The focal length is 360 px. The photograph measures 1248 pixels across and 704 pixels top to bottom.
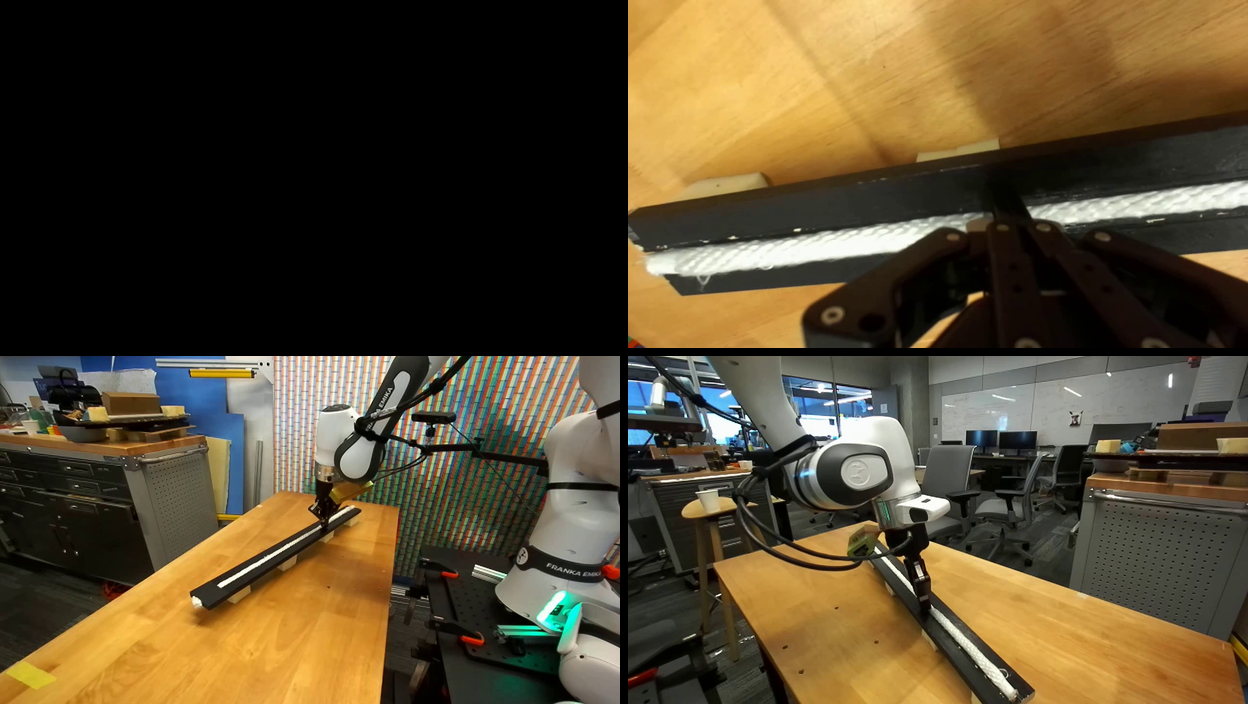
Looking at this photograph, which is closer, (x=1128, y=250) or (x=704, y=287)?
(x=1128, y=250)

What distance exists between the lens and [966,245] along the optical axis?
0.393 ft

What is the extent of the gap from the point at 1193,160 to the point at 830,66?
0.191 metres

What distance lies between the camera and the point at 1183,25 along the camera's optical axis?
0.175 meters

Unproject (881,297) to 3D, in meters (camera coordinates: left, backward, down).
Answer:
(0.015, -0.091, 0.031)

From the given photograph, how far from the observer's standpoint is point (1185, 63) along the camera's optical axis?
0.603 ft

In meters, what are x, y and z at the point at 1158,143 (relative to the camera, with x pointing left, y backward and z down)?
(-0.092, -0.150, -0.014)

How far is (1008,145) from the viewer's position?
0.722 ft

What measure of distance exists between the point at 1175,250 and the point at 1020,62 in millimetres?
124

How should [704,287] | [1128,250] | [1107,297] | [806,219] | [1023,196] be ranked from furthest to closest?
[704,287] → [806,219] → [1023,196] → [1128,250] → [1107,297]

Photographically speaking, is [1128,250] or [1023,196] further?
[1023,196]

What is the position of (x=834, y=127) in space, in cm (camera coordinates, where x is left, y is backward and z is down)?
(6.8, -23.0, -3.2)

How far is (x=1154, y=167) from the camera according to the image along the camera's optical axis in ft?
0.511

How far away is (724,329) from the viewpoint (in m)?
0.367

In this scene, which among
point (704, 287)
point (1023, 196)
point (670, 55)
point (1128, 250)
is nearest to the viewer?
point (1128, 250)

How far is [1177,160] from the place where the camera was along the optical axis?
153 millimetres

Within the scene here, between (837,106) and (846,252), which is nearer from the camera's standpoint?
(846,252)

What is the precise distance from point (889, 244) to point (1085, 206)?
0.101m

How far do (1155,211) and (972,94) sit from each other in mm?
111

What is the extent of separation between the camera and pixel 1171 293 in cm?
10.1

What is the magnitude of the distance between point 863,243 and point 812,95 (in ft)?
0.323

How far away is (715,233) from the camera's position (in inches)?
8.39

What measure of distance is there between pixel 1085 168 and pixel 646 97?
277 mm
